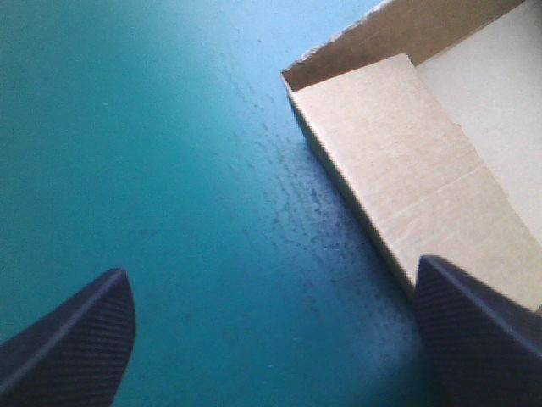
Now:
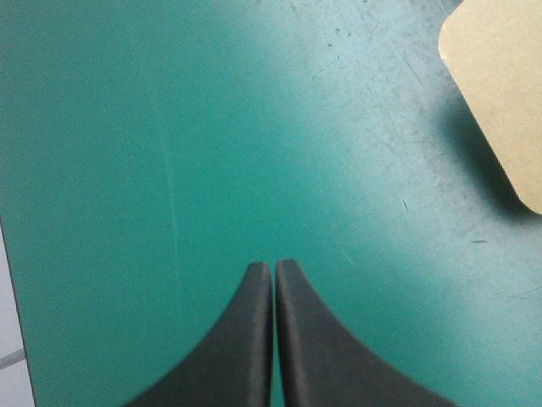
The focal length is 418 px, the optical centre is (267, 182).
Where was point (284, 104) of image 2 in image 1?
out of view
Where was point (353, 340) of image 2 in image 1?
on the gripper
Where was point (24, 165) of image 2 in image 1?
out of view
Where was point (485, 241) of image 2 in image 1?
out of view
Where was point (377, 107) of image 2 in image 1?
out of view
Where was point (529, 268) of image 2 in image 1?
out of view
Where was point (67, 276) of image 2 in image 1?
out of view
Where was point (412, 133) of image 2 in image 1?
out of view
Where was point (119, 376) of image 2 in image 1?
out of view
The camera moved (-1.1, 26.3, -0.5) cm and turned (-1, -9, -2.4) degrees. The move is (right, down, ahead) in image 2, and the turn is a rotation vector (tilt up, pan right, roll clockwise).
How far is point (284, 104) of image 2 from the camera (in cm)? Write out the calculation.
In image 1: out of view, so can't triangulate
Estimated depth ≈ 33.9 cm
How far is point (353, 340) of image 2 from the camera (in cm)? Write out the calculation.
In image 1: it moves with the camera, so can't triangulate
Estimated depth ≈ 7.8 cm
